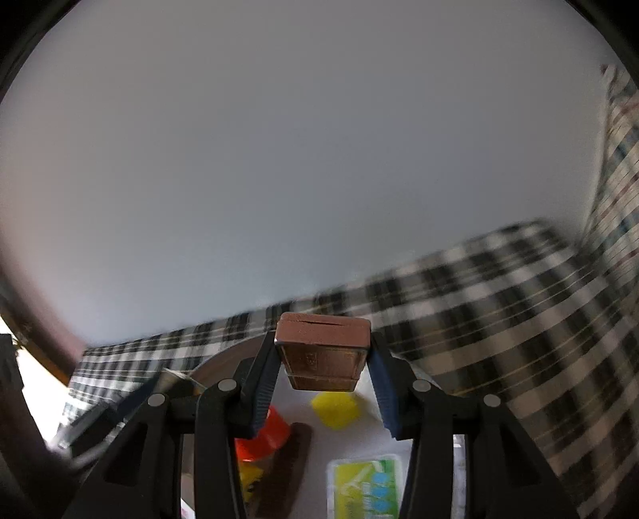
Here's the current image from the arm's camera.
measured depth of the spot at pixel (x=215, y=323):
36 centimeters
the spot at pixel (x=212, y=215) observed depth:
25 centimeters
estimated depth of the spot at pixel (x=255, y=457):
15 centimeters
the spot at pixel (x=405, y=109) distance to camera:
19 centimeters
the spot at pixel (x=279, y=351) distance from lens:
10 centimeters
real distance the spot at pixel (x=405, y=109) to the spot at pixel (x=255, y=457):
33 centimeters
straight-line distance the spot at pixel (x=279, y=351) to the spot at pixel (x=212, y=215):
21 centimeters
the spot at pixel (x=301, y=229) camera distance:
27 centimeters
